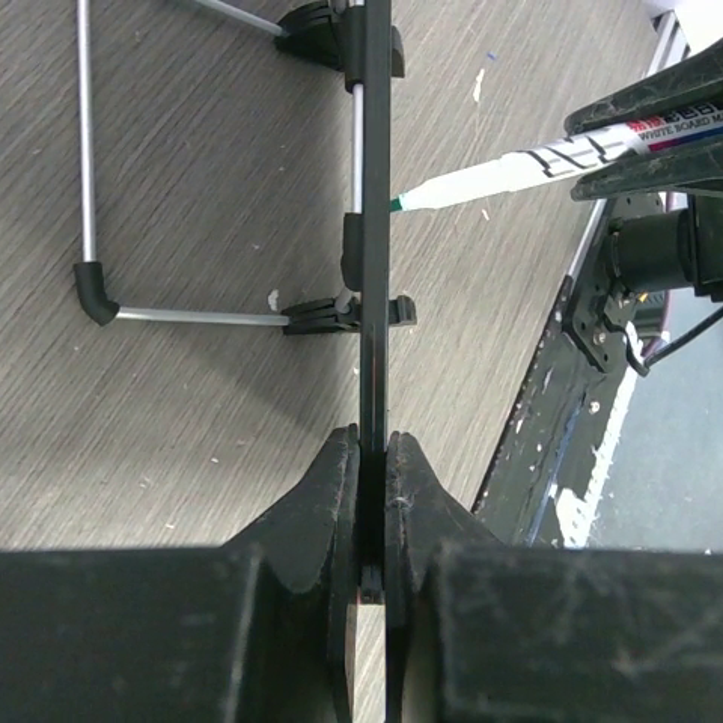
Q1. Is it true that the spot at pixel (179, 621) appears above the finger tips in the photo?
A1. No.

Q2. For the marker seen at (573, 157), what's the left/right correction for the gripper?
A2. It comes to 2.1 inches to the right.

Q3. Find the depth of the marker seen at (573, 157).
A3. Its depth is about 6.7 inches.

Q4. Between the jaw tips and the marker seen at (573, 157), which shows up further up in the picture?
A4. The marker seen at (573, 157) is further up in the picture.

